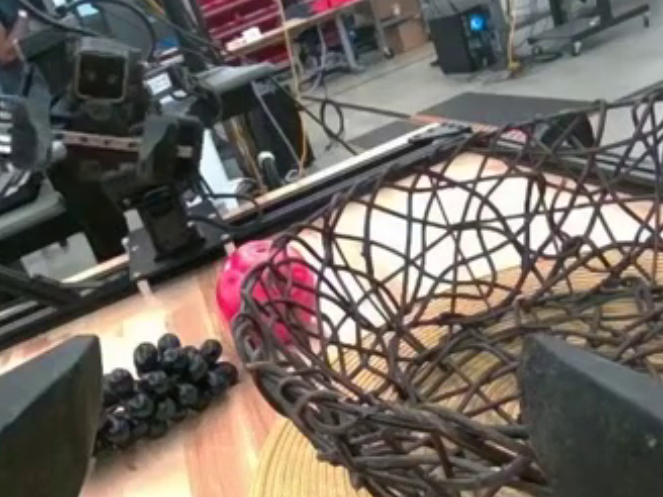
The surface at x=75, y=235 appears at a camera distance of 119.4 cm.
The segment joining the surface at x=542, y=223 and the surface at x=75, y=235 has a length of 91.8 cm.
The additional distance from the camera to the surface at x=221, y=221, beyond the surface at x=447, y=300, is 34.0 cm.
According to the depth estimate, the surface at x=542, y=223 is 54.5 cm from the camera.
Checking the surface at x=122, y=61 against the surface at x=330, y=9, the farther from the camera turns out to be the surface at x=330, y=9.
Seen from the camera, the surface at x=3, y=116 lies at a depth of 53.2 cm.
